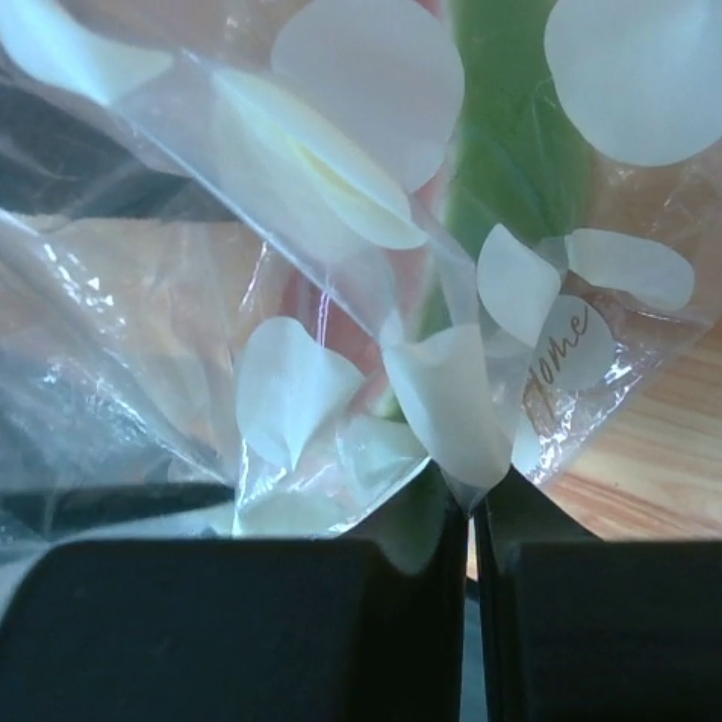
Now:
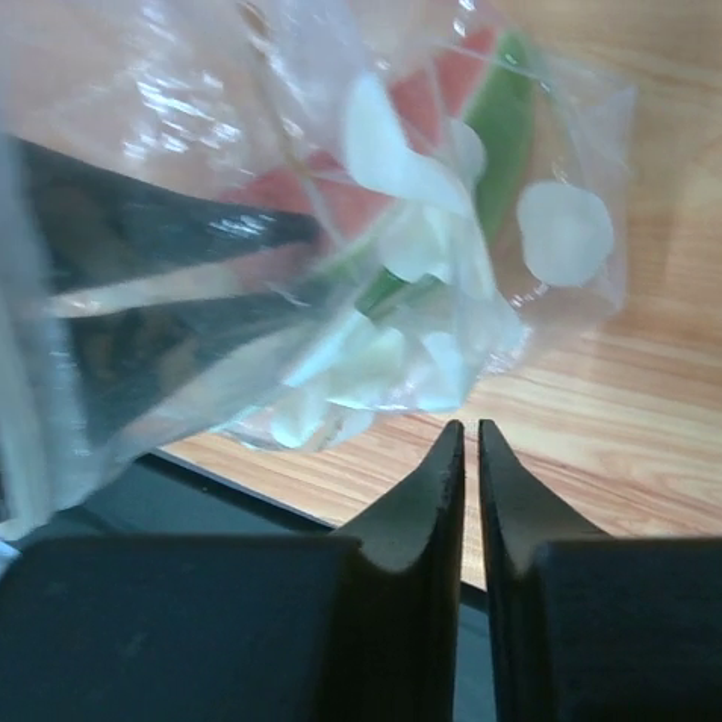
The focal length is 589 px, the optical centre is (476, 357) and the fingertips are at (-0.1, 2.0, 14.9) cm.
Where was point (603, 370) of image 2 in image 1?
[690, 392]
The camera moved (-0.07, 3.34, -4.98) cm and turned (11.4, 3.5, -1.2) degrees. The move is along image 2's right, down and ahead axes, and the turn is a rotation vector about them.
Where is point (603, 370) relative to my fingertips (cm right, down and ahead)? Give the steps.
Match in image 1: (690, 392)
Lens distortion: small
Corrected for the turn = (690, 392) rotated by (-11.4, -3.5, 1.2) degrees = (654, 515)
Disparity in y = 515 - 370 = 145 px
Pixels from centre = 515 - 357 = 158 px
Depth = (focal length * move down - pixels from centre * move ahead) / disparity = (589 * 3.34 - 158 * (-4.98)) / 145 = (1967.26 - (-786.84)) / 145 = 2754.1 / 145 = 19.0 cm
Right of the camera = (x - centre x) * depth / focal length = (603 - 476) * 19.0 / 589 = 4.1 cm
Down from the camera = (y - centre y) * depth / focal length = (370 - 357) * 19.0 / 589 = 0.4 cm
From the fingertips = (right, down, depth) - fingertips = (4.1, 0.4, 19.0) - (-0.1, 2.0, 14.9) = (4.2, -1.6, 4.1) cm
Between the fingers? no
